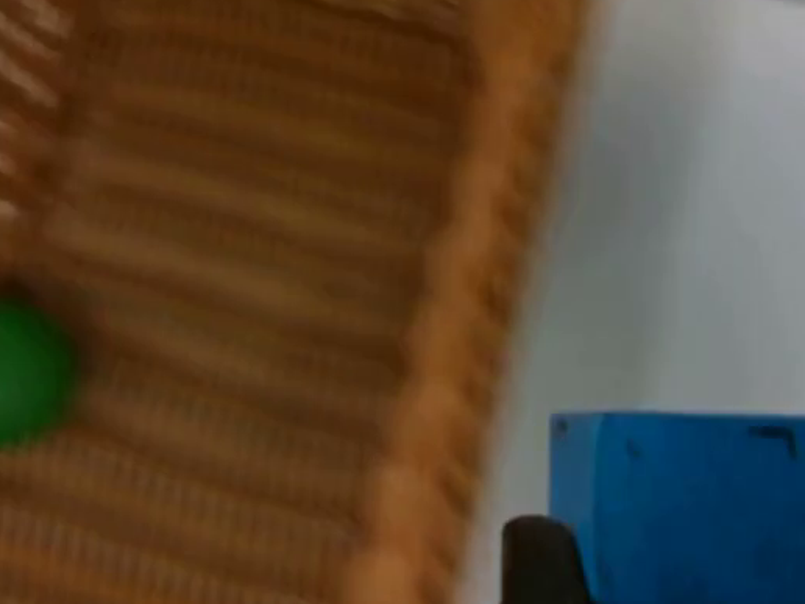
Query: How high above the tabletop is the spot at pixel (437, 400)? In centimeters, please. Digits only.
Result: 2.5
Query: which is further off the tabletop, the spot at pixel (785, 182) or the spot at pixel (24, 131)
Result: spot at pixel (24, 131)
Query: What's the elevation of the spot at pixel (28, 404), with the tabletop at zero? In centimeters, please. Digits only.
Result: 3.2
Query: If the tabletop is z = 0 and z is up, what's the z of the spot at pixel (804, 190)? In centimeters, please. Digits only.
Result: 0.0
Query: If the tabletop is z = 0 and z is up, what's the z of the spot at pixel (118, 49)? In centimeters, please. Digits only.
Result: 1.5
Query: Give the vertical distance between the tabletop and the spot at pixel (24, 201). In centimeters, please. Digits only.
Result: 2.6
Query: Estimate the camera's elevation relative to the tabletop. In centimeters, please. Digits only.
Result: 30.8
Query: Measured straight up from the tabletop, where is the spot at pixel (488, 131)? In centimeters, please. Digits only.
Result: 2.1
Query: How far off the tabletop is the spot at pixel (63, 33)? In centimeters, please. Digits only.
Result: 3.2
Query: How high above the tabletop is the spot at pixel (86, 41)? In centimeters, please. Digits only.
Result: 2.4
